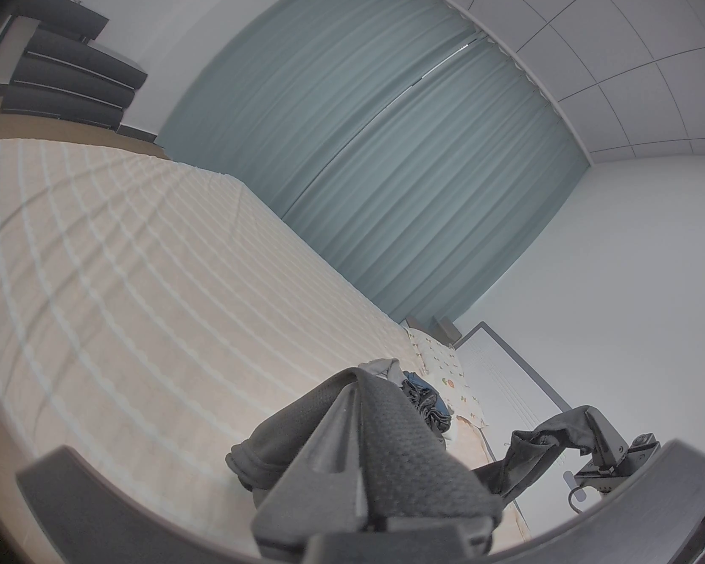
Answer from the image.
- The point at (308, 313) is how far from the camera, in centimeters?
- 77.1 cm
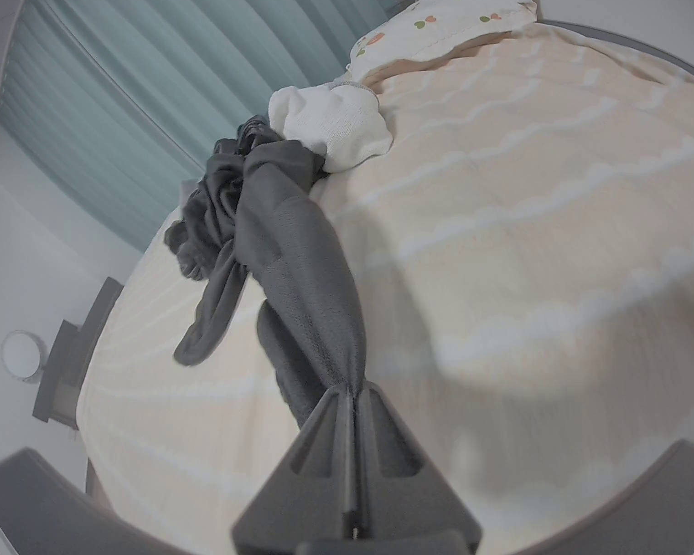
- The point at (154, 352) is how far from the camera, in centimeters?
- 33.4 cm
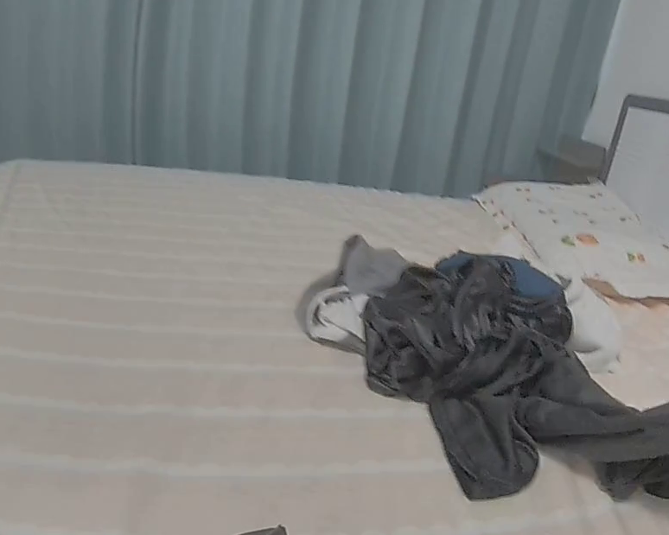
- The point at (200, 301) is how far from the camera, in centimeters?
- 67.2 cm
